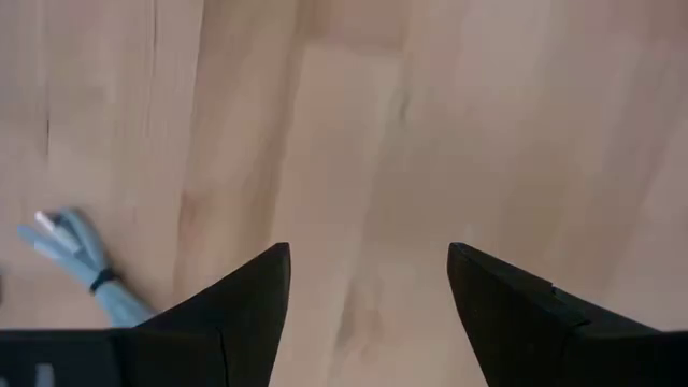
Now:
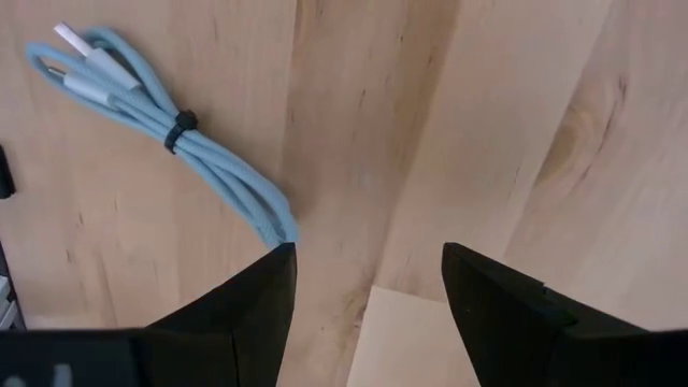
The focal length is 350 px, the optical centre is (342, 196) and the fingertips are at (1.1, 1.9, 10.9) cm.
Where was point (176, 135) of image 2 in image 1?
[98, 284]
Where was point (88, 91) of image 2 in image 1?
[48, 252]
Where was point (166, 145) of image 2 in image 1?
[90, 290]
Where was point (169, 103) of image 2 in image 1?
[99, 261]
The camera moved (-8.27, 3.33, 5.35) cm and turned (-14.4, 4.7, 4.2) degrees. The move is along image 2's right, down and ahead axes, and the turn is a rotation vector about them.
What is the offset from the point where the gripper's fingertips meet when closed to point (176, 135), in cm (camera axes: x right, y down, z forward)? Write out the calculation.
In image 1: (98, 284)
Lens distortion: small
Without the rotation = (98, 284) rotated by (14.4, -4.7, -4.2) degrees = (67, 216)
Disparity in x = 67 − 176 = -109 px
Pixels from centre = 67 − 342 = -275 px
Depth = (focal length × move right − pixels from centre × move ahead) ÷ disparity = (350 × (-8.27) − (-275) × 5.35) ÷ (-109) = (-2894.5 − (-1471.25)) ÷ (-109) = -1423.25 ÷ (-109) = 13.1 cm
Right of the camera = (x − centre x) × depth ÷ focal length = (176 − 342) × 13.1 ÷ 350 = -6.2 cm
Down from the camera = (y − centre y) × depth ÷ focal length = (135 − 196) × 13.1 ÷ 350 = -2.3 cm
From the fingertips = (right, down, depth) − fingertips = (-6.2, -2.3, 13.1) − (1.1, 1.9, 10.9) = (-7.3, -4.2, 2.2) cm
If I closed now, would that point be between the fingertips? no
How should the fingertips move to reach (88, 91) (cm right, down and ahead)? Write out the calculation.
In image 1: (48, 252)
Lens distortion: small
Without the rotation = (48, 252) rotated by (14.4, -4.7, -4.2) degrees = (3, 188)
Disparity in y = 188 − 91 = 97 px
Pixels from centre = 188 − 196 = -8 px
Depth = (focal length × move down − pixels from centre × move ahead) ÷ disparity = (350 × 3.33 − (-8) × 5.35) ÷ 97 = (1165.5 − (-42.8)) ÷ 97 = 1208.3 ÷ 97 = 12.5 cm
Right of the camera = (x − centre x) × depth ÷ focal length = (88 − 342) × 12.5 ÷ 350 = -9.1 cm
Down from the camera = (y − centre y) × depth ÷ focal length = (91 − 196) × 12.5 ÷ 350 = -3.8 cm
From the fingertips = (right, down, depth) − fingertips = (-9.1, -3.8, 12.5) − (1.1, 1.9, 10.9) = (-10.2, -5.7, 1.6) cm
If I closed now, would that point be between the fingertips? no
